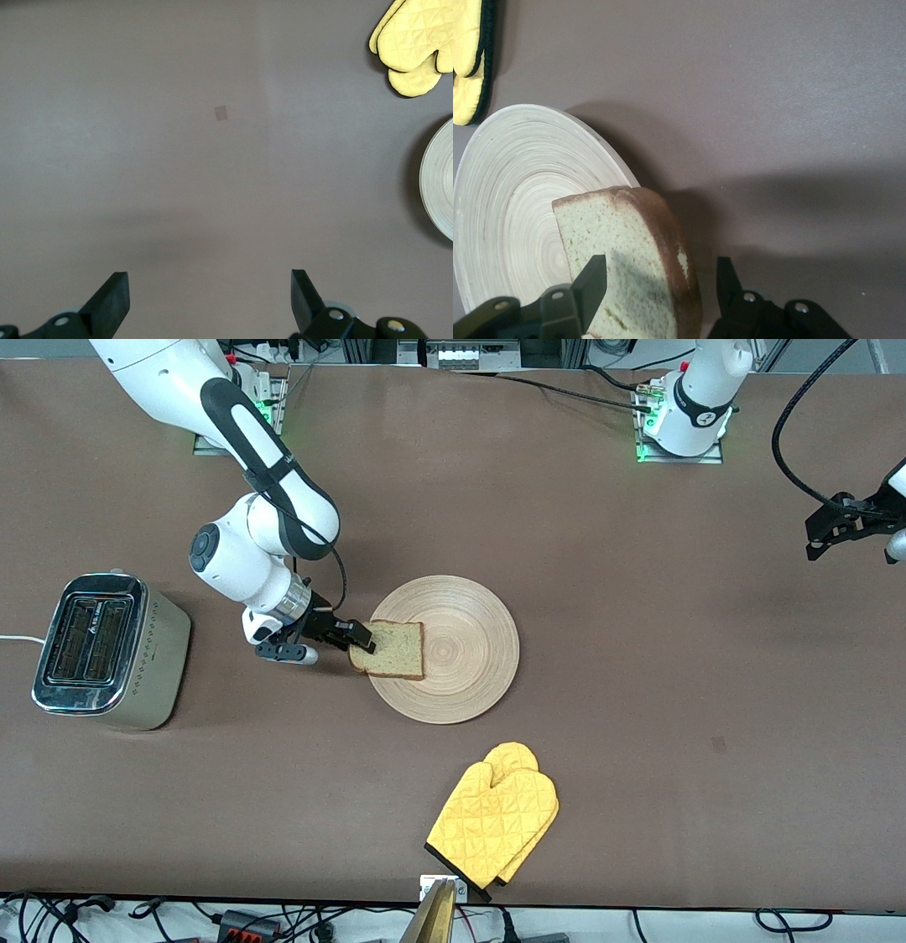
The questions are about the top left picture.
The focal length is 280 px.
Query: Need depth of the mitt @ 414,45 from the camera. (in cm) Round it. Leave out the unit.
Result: 53
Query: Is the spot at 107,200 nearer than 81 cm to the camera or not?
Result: yes
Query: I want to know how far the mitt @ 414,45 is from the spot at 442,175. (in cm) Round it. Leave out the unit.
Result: 26
